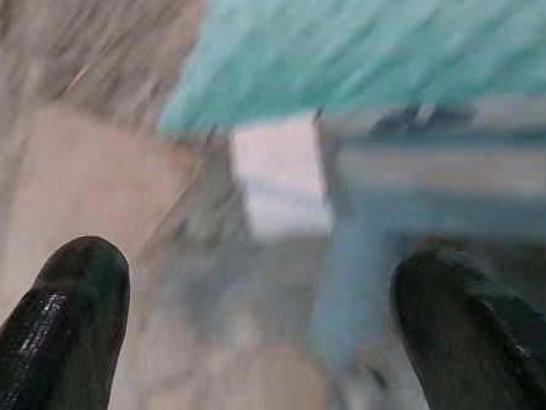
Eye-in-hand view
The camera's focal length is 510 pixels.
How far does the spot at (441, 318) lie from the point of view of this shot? The depth is 8.5 centimetres.
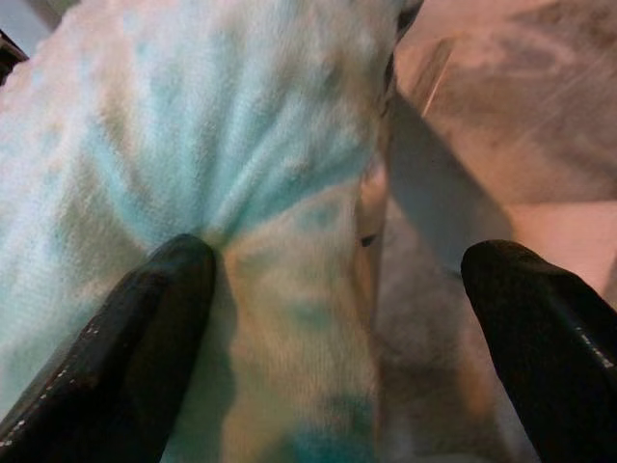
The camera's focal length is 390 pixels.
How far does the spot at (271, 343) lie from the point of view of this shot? The depth is 8.7 centimetres.
